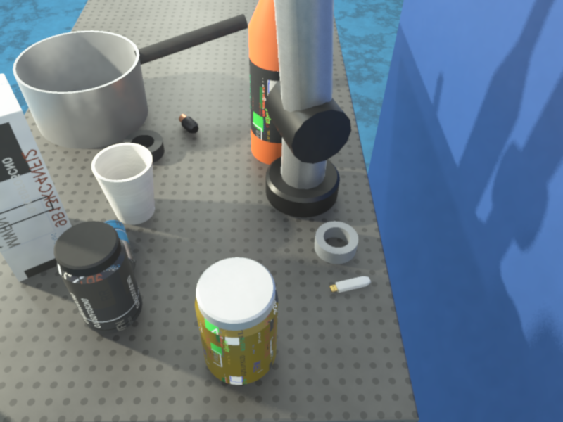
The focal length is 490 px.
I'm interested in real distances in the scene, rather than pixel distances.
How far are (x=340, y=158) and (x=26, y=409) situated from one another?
486 mm

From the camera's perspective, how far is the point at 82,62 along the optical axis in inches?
31.00

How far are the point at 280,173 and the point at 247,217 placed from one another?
7.1 cm

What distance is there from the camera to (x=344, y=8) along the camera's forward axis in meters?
2.727

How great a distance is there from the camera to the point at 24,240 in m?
0.521

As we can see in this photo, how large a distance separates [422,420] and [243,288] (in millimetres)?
766

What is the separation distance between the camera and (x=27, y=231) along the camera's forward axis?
51.7 centimetres

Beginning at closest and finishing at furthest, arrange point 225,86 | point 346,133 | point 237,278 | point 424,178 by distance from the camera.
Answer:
point 237,278 → point 346,133 → point 225,86 → point 424,178

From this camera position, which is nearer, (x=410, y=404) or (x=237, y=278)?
(x=237, y=278)

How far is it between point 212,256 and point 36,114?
33.8 cm

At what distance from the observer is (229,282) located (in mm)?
421

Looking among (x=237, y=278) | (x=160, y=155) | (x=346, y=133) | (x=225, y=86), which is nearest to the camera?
(x=237, y=278)

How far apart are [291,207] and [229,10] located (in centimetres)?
59.1

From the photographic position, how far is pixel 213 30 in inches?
28.89

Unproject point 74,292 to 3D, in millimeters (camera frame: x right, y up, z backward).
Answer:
(-192, -76, -458)

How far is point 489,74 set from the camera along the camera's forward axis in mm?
711

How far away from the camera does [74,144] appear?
708mm

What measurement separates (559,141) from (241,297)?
1.289ft

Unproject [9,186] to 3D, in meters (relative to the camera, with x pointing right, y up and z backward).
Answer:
(-0.260, 0.023, -0.473)

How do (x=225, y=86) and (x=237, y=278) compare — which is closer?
(x=237, y=278)

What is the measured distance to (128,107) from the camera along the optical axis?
708 mm

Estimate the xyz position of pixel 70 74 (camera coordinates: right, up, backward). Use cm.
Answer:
(-33.8, 21.8, -79.1)
